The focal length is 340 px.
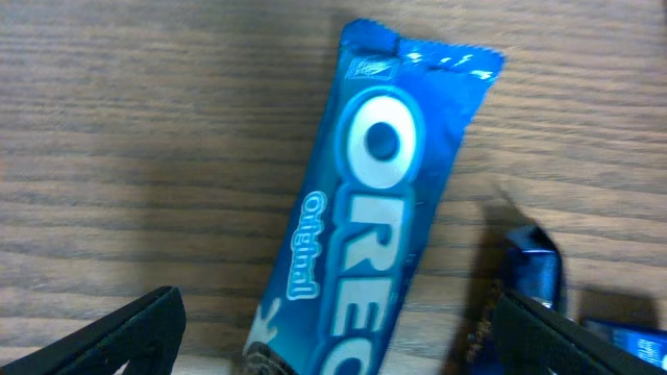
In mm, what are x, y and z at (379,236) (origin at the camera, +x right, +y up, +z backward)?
(12, -14, -96)

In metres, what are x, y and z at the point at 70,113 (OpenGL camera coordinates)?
(-0.104, 0.029, -0.131)

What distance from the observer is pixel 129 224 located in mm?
127

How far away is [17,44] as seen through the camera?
5.21 inches

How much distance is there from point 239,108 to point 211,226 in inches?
1.91

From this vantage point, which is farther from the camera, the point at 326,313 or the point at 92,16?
the point at 92,16

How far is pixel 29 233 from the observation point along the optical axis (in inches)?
4.86

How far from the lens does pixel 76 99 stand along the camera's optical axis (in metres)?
0.132

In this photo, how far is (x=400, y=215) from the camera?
98 mm

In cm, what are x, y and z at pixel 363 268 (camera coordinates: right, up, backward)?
(0.8, -2.2, -9.4)

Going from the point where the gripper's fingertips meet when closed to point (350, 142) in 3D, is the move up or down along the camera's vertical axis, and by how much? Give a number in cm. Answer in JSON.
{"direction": "up", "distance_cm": 4.7}

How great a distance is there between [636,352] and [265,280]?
137 millimetres

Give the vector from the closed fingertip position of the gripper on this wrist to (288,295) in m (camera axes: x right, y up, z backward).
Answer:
(-0.013, 0.003, 0.000)

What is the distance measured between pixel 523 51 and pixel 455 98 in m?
0.075

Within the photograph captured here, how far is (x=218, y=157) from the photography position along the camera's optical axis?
0.440 feet

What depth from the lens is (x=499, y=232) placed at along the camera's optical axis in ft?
0.468

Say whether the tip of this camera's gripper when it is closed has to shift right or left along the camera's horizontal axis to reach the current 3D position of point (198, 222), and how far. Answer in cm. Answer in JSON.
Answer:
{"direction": "left", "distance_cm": 5.2}

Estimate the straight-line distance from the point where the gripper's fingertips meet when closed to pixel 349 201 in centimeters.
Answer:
3.0

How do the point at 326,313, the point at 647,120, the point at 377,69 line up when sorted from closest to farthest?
the point at 326,313 < the point at 377,69 < the point at 647,120

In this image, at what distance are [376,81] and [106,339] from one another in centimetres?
9.6

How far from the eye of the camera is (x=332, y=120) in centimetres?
11.1

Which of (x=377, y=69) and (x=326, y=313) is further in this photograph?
(x=377, y=69)

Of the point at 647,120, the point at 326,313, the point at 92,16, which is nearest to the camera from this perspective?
the point at 326,313

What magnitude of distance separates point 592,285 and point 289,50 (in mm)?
164

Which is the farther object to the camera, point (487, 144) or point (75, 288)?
point (487, 144)

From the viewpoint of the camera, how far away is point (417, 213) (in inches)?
3.95

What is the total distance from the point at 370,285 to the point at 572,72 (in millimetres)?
145
